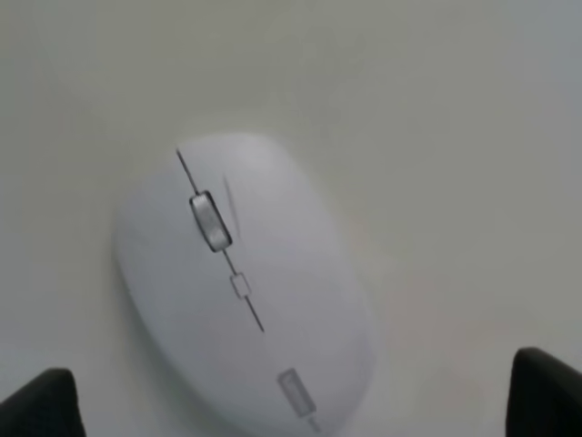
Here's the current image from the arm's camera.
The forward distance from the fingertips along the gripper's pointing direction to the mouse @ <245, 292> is 1.2 in.
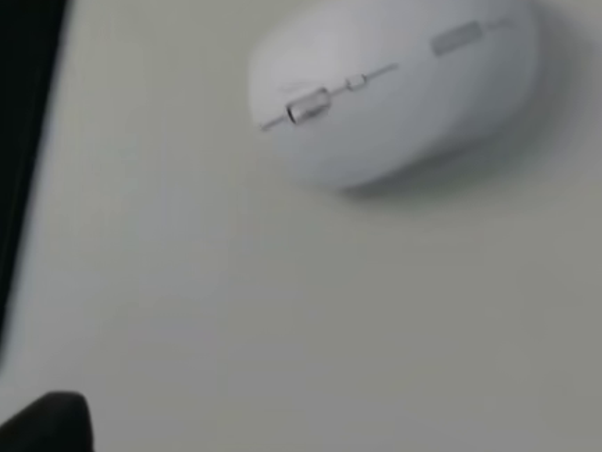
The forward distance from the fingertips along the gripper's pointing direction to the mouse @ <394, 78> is 6.6 in.
